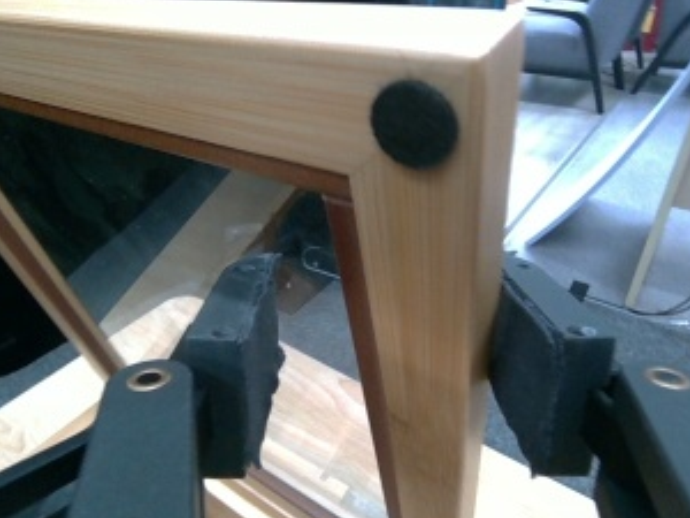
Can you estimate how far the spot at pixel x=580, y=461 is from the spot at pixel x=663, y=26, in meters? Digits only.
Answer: 3.81
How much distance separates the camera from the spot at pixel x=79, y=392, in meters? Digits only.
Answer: 0.41
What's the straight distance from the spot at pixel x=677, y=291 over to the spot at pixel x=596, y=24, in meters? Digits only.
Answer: 1.89
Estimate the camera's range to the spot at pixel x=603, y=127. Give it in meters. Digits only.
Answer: 2.61
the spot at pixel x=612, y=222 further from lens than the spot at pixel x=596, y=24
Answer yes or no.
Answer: No
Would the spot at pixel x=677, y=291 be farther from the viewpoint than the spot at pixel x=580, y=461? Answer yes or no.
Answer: Yes
